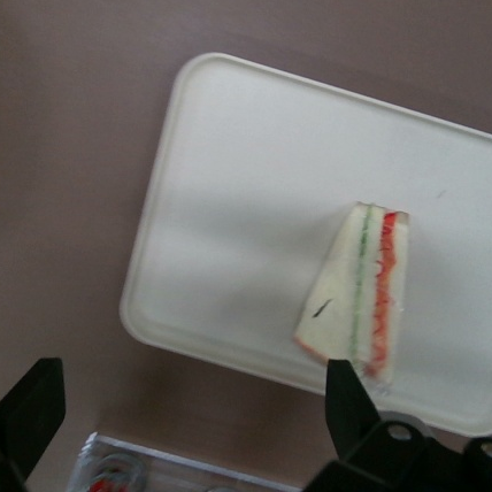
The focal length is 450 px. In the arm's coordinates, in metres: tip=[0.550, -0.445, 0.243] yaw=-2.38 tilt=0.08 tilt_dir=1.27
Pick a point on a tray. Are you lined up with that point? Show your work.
Tray: pixel (240, 206)
Spot straight below the gripper: (234, 226)
Gap right in the image ~ 0.005 m
Gap up in the image ~ 0.019 m
Image right, in the arm's axes = (cos(yaw), sin(yaw)) = (cos(-2.38), sin(-2.38)) = (-0.724, -0.690)
Image up, in the arm's axes = (-sin(yaw), cos(yaw)) = (0.690, -0.724)
Move = gap right * image right + gap up * image up = 0.005 * (-0.724, -0.690) + 0.019 * (0.690, -0.724) = (0.009, -0.017) m
New position = tip + move = (0.550, -0.445) + (0.009, -0.017) = (0.559, -0.462) m
Length of the move = sqrt(0.009**2 + (-0.017)**2) = 0.019 m
Lined up (within 0.02 m)? 0.019 < 0.02, so yes
